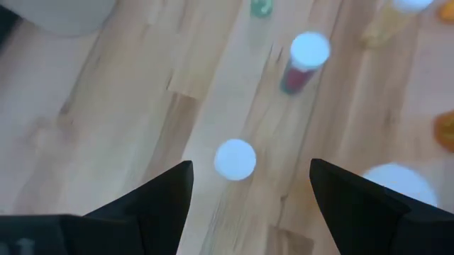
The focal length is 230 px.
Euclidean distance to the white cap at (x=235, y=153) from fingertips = 0.036 meters.
